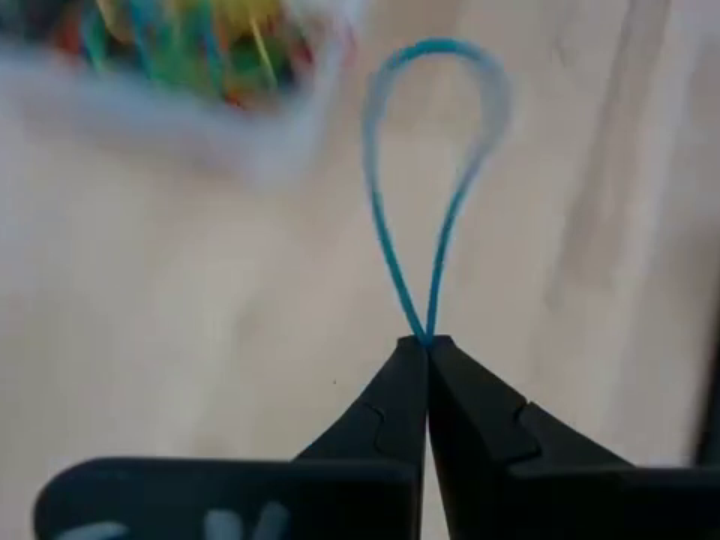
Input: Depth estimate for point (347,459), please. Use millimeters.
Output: approximately 57 millimeters
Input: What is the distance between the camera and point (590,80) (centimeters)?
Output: approximately 28 centimeters
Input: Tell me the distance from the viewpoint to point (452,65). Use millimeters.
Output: approximately 272 millimeters
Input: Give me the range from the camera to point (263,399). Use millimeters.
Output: approximately 228 millimeters
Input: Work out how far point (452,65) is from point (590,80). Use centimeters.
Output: approximately 8 centimeters
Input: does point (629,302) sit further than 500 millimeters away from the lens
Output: nope
